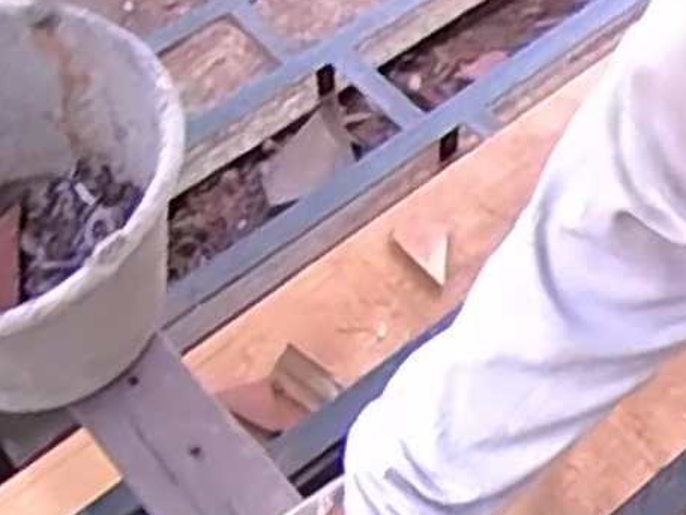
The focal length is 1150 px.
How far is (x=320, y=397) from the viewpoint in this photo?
4.090 ft

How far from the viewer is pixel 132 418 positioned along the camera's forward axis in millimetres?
858

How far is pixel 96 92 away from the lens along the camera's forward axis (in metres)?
0.840

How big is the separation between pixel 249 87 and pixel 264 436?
2.259 ft

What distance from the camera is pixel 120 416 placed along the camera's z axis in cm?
86.1

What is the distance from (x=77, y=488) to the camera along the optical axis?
118.9 cm

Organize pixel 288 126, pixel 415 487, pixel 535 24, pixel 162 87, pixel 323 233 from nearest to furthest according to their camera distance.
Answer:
pixel 415 487
pixel 162 87
pixel 323 233
pixel 288 126
pixel 535 24

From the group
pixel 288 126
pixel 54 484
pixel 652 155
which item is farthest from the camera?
pixel 288 126

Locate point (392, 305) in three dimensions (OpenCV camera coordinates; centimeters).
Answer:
(5.6, 5.4, 130.3)

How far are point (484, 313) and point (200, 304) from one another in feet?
2.445

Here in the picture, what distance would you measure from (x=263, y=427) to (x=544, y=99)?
2.105 ft

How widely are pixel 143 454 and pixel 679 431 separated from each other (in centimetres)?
53.2

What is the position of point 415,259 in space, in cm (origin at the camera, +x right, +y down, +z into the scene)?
(8.4, 0.2, 134.6)

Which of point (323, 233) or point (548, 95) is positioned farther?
point (548, 95)

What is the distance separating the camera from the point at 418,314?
1301 millimetres

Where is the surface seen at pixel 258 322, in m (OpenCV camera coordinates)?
(-0.094, 0.073, 1.296)

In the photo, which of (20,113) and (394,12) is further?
(394,12)

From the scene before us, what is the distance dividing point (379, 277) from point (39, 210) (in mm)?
509

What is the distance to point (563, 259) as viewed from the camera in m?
0.595

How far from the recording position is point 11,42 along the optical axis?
817mm

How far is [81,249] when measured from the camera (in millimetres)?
882

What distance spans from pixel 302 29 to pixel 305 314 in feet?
2.403

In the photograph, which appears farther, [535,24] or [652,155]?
[535,24]
